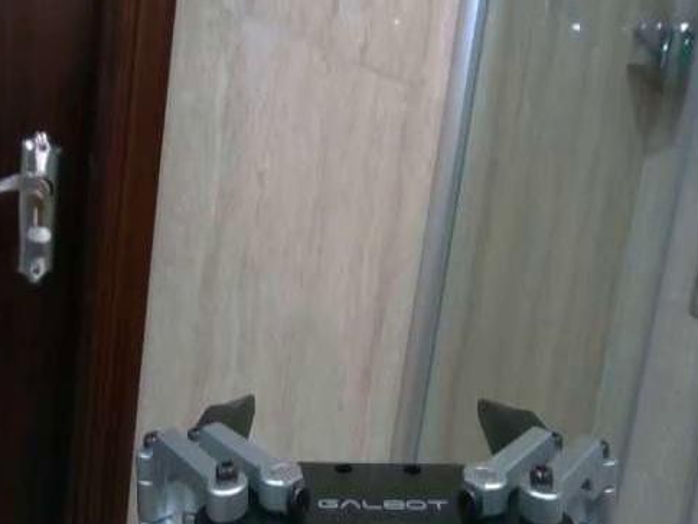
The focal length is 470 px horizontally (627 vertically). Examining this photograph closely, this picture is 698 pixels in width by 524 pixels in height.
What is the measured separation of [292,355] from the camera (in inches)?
30.39

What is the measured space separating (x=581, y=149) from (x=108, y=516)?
31.06 inches

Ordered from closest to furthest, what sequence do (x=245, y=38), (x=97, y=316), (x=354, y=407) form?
(x=97, y=316)
(x=245, y=38)
(x=354, y=407)

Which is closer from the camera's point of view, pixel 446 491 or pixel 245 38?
pixel 446 491

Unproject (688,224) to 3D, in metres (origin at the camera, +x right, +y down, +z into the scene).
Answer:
(0.424, -0.035, 0.589)

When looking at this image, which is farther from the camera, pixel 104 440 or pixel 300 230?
pixel 300 230

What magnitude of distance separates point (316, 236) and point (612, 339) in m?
0.448

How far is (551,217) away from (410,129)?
0.264 meters

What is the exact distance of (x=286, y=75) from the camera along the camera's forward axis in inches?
27.67

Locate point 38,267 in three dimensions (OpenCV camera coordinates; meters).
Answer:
(-0.416, 0.006, 0.621)

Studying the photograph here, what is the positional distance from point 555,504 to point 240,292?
61.7 cm

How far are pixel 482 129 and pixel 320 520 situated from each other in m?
0.796

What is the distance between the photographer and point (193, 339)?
68.2 cm

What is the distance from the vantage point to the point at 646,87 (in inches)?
25.78

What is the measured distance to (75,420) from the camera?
61.9 centimetres

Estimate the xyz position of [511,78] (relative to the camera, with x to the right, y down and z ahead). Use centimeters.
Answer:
(28.2, -24.0, 82.0)

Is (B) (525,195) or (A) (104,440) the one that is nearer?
(A) (104,440)

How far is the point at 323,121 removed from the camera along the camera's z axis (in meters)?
0.745

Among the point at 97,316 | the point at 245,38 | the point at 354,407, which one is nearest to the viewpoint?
the point at 97,316

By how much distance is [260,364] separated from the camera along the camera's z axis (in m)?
0.743

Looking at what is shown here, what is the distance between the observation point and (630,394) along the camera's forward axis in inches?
24.68

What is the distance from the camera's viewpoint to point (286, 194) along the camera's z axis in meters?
0.725

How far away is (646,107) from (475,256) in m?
0.308
